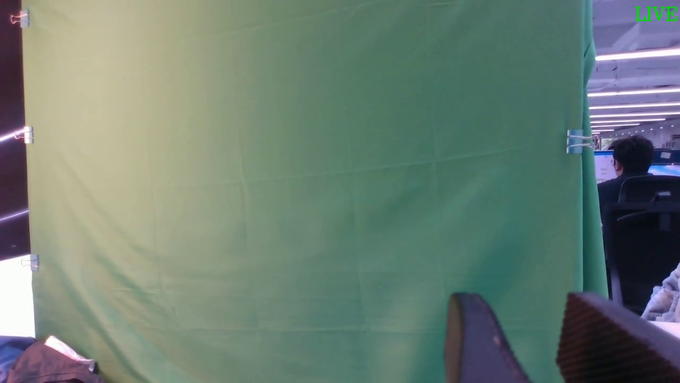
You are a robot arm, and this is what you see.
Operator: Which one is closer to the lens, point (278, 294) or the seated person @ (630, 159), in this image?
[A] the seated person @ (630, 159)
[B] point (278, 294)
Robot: B
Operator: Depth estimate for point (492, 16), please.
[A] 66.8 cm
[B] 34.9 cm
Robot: A
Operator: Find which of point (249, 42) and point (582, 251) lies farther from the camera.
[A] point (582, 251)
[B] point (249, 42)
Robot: B
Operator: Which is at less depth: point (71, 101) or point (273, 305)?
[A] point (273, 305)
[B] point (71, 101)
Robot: A
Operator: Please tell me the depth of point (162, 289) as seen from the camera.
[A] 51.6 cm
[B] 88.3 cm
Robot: B
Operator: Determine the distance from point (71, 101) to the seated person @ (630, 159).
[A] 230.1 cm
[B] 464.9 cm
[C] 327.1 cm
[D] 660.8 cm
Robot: A
